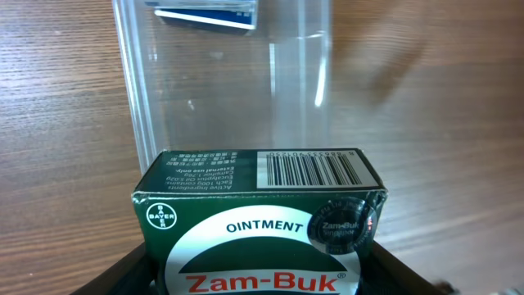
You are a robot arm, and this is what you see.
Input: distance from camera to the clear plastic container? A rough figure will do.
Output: 26 cm
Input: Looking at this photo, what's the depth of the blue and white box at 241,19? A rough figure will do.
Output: 23 cm
